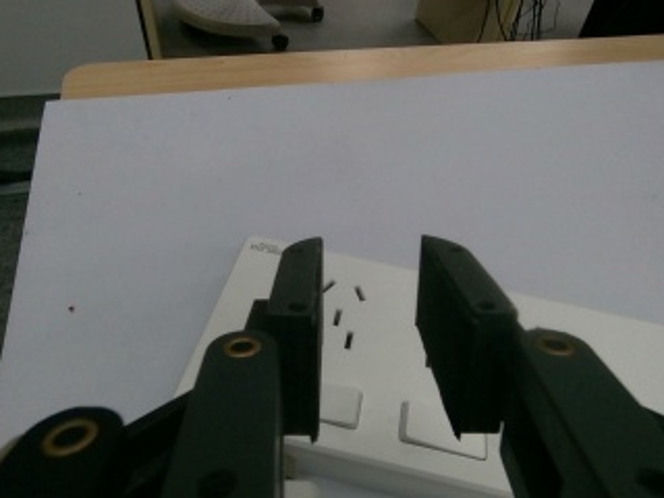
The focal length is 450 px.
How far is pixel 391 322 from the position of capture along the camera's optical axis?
18.3 centimetres

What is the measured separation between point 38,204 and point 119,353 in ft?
0.362

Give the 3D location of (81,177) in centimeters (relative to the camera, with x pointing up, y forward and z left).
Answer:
(4.1, 25.7, 14.5)

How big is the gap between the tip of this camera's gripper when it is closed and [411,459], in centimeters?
7.3

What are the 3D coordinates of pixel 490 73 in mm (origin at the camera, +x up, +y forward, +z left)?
(154, 397, -140)

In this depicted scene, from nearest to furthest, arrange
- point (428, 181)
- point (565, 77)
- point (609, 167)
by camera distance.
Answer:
point (428, 181)
point (609, 167)
point (565, 77)

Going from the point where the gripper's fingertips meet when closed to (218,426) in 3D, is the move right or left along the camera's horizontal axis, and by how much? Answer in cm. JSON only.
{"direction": "left", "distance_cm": 2.2}

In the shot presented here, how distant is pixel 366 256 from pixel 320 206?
44 mm

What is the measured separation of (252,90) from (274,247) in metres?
0.185

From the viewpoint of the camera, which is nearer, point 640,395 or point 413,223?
point 640,395

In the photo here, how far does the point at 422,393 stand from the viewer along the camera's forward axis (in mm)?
163

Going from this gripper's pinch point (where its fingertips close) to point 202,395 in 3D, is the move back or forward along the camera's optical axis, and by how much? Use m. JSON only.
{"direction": "back", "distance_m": 0.054}

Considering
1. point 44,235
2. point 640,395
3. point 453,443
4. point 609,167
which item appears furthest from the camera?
point 609,167

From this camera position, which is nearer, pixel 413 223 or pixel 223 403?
pixel 223 403

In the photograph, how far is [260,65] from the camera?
1.330ft

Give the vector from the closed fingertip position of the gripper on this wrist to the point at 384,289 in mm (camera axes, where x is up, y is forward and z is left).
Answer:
(-10, 80, -15)

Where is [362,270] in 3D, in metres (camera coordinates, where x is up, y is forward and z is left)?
(-0.010, 0.200, -0.013)

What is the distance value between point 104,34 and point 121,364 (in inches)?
52.03

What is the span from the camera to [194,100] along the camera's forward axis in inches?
12.69

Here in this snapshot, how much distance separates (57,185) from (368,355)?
202 mm

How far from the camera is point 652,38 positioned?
53.7 cm

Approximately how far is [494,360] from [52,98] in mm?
1570

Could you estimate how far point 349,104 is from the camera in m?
0.339

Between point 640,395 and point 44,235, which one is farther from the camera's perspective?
point 44,235

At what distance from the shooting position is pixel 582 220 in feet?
0.906

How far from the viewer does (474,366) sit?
7.4cm

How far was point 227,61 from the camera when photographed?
40.6cm
